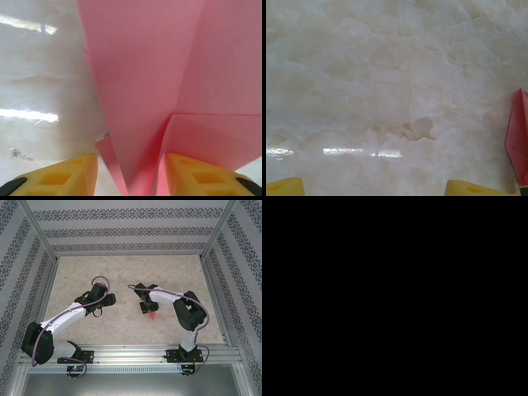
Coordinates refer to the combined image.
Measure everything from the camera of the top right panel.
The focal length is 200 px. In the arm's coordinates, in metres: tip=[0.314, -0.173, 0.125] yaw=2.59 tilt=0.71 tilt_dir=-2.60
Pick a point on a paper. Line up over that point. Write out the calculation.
Paper: pixel (524, 129)
Where the gripper would land: (333, 166)
Gap right in the image ≈ 0.264 m
Gap up in the image ≈ 0.045 m
Image right, in the arm's axes = (cos(yaw), sin(yaw)) = (cos(2.59), sin(2.59)) = (-0.852, 0.524)
Image up, in the arm's axes = (-sin(yaw), cos(yaw)) = (-0.524, -0.852)
Move = gap right * image right + gap up * image up = 0.264 * (-0.852, 0.524) + 0.045 * (-0.524, -0.852) = (-0.249, 0.100) m
New position = tip + move = (0.314, -0.173) + (-0.249, 0.100) = (0.065, -0.073) m
Length of the move = sqrt((-0.249)^2 + 0.100^2) = 0.268 m
Lined up before moving (within 0.02 m)? 0.268 >= 0.02, so no
